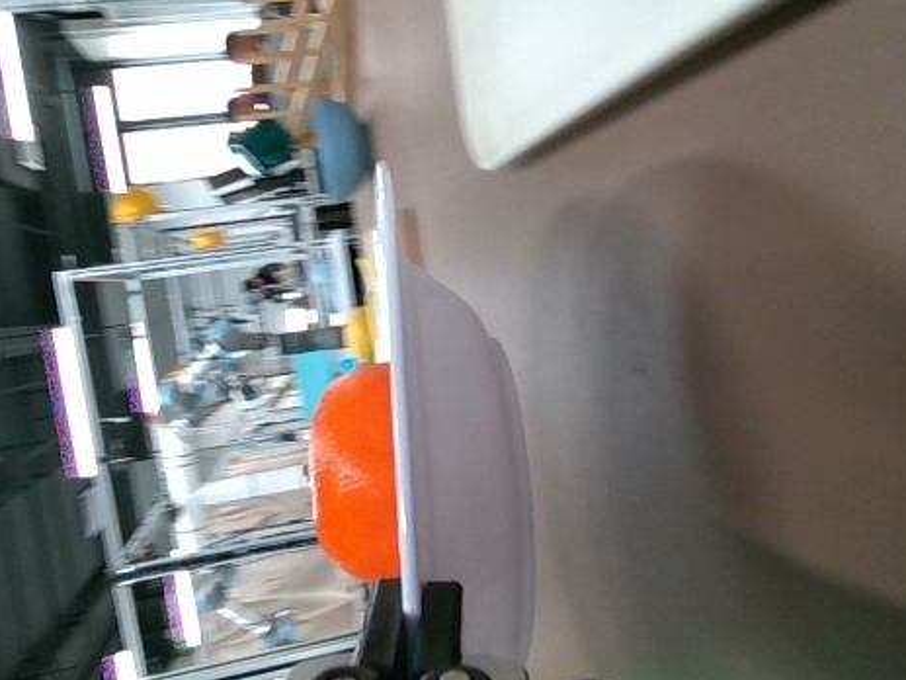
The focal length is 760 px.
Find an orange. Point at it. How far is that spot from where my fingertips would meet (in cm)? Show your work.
Where the fingertips would meet: pixel (419, 618), depth ~ 16.4 cm
Orange: pixel (350, 442), depth ~ 21.9 cm
Ahead = object depth - fingertip depth = 21.9 - 16.4 = 5.5 cm
Right of the fingertips ~ -2.4 cm
Down from the fingertips ~ -3.1 cm
Straight-line distance = sqrt(ahead**2 + right**2 + down**2) = sqrt(5.5**2 + (-2.4)**2 + (-3.1)**2) = 6.8 cm
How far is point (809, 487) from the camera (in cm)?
17.7
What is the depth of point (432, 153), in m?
0.56
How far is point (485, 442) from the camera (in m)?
0.18
